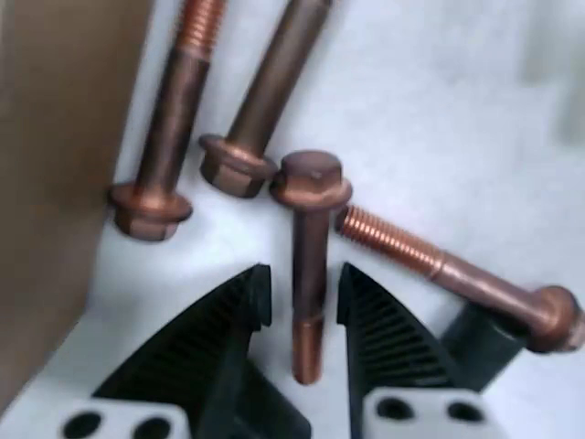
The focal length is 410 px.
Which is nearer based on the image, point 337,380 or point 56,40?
point 56,40

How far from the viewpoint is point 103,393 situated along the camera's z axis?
8.1 cm

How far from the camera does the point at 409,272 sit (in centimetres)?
12.7

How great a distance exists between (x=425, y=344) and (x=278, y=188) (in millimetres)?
49

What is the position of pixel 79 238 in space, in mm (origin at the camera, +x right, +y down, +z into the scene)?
(-50, 6, 102)

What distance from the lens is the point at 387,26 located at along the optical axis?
9.4 centimetres

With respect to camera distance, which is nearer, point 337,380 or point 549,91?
point 549,91

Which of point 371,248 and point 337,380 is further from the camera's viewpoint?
point 337,380

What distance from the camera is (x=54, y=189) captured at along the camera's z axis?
0.080 meters

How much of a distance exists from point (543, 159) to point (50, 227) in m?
0.117

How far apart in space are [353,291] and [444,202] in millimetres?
35

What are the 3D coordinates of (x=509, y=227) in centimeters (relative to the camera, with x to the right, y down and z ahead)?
(6.2, 0.3, 11.6)

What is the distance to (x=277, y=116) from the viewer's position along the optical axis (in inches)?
3.80

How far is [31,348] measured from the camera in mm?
97

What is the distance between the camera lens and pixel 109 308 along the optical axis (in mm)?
130

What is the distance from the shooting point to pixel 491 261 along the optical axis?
4.78 inches

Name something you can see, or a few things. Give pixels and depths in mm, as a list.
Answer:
- black sleeve [476,334]: 120 mm
- box wall [54,183]: 79 mm
- copper bolt [309,255]: 112 mm

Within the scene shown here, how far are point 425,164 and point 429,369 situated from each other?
5.0cm
